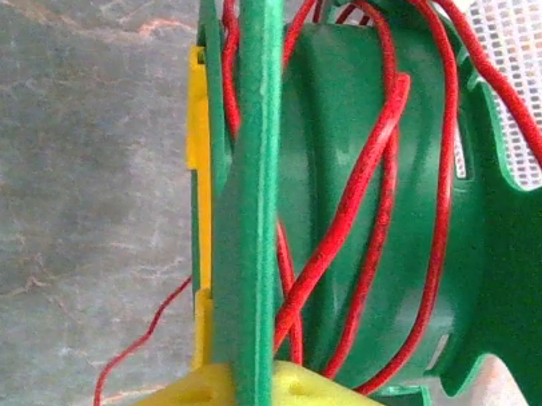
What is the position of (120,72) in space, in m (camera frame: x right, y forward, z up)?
(-0.099, 0.343, 0.086)

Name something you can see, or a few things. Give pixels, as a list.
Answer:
- thin red cable (383,209)

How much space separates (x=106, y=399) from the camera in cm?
36.3

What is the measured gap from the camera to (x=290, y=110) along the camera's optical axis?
0.396 feet

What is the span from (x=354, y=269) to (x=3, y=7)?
273mm

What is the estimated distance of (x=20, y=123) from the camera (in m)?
0.305

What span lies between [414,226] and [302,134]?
35 millimetres

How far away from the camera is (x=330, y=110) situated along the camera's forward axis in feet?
0.391

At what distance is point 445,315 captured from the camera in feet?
0.441

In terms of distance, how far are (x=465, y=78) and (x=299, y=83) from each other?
0.154 ft

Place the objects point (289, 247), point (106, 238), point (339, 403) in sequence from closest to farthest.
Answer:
1. point (339, 403)
2. point (289, 247)
3. point (106, 238)

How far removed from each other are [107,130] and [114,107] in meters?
0.016

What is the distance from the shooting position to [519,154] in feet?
1.855

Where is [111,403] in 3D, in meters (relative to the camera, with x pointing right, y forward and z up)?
(-0.112, 0.366, -0.141)

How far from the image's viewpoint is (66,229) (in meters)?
0.330

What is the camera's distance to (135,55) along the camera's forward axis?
13.75 inches

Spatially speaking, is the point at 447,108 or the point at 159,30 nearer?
the point at 447,108

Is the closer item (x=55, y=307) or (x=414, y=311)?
(x=414, y=311)
